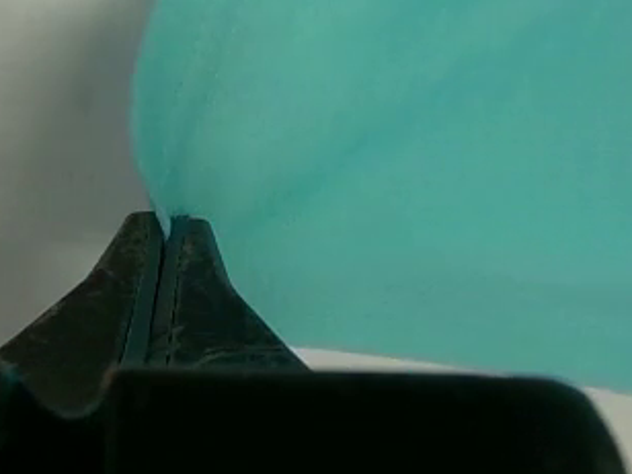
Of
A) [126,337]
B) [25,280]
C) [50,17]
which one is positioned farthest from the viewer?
[25,280]

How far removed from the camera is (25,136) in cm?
20.3

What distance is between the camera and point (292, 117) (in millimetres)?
214

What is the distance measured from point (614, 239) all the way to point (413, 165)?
7.1 cm

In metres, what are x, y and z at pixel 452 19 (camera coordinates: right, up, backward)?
(0.036, 0.058, -0.216)

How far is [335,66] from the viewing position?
0.212m

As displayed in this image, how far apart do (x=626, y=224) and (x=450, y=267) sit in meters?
0.056

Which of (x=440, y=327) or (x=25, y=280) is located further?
(x=440, y=327)

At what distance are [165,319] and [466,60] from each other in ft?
0.493

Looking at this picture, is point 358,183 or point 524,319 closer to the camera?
point 358,183

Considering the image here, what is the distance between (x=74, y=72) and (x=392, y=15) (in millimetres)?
85

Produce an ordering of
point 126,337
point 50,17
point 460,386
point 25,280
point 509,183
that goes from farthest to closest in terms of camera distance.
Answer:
point 509,183 → point 25,280 → point 50,17 → point 126,337 → point 460,386

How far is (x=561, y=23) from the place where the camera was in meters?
0.226

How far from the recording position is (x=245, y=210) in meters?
0.221

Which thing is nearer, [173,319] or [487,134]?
[173,319]

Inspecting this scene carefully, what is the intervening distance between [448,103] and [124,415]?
19.6cm

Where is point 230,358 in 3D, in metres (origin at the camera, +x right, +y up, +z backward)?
(-0.009, -0.012, -0.085)

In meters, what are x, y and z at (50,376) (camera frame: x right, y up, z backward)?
(-0.026, -0.014, -0.077)

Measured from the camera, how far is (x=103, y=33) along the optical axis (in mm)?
200

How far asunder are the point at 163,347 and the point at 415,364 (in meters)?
0.175

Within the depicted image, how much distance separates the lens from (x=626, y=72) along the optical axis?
0.237 m

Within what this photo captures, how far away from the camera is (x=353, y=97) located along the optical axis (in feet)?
0.711

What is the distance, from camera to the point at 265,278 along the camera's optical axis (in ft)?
0.756
